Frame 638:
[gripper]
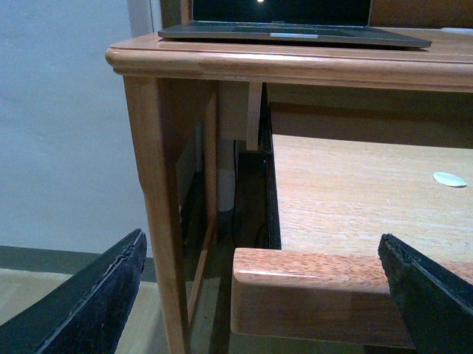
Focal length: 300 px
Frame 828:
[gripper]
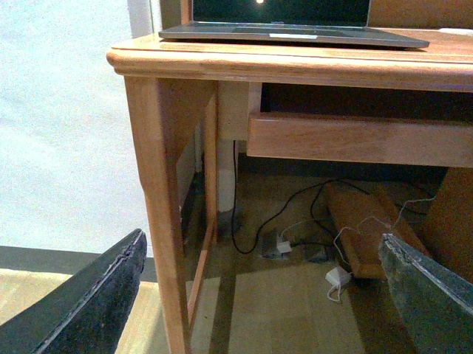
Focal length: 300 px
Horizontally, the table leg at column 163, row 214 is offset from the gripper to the left.
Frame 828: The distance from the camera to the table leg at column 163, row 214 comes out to 40.7 cm.
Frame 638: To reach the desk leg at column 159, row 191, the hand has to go left.
